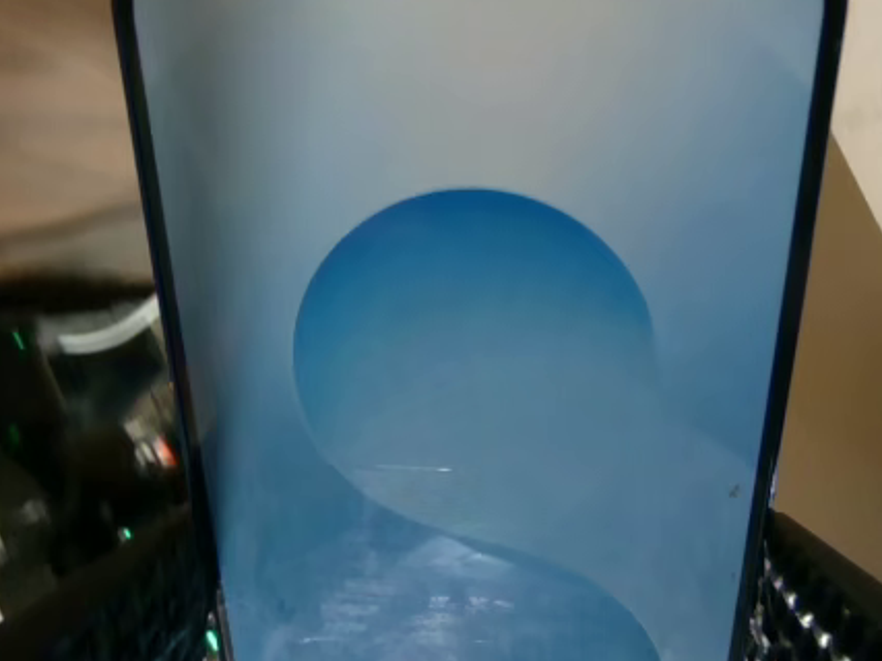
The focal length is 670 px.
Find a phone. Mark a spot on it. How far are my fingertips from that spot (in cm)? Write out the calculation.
Where the fingertips would meet: at (479, 546), depth ≈ 9.5 cm
Phone: at (478, 131), depth ≈ 7.2 cm
Forward = object depth − fingertip depth = 7.2 − 9.5 = -2.3 cm
Right of the fingertips ≈ 0.0 cm
Down from the fingertips ≈ -5.3 cm
Distance = √(forward² + right² + down²) = √((-2.3)² + 0.0² + (-5.3)²) = 5.8 cm
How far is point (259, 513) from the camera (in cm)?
8.8
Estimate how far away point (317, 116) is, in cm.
7.3
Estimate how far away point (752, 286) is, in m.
0.076
